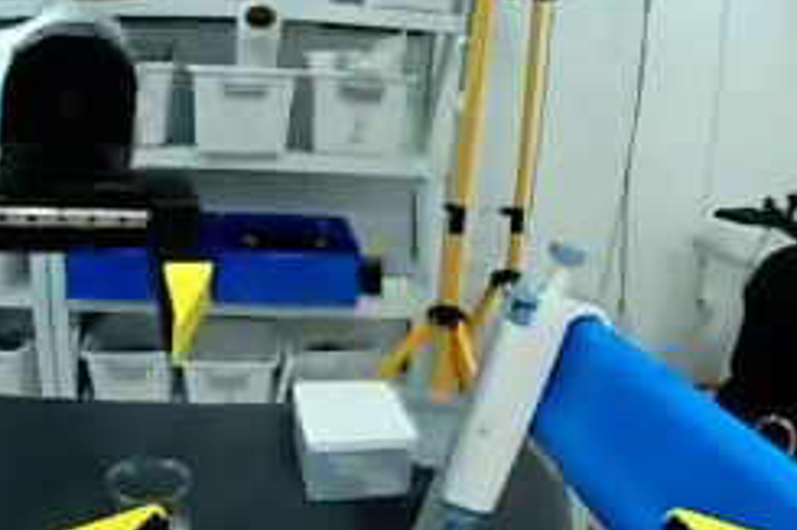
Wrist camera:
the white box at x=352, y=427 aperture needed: 11cm
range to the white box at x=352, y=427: 63cm
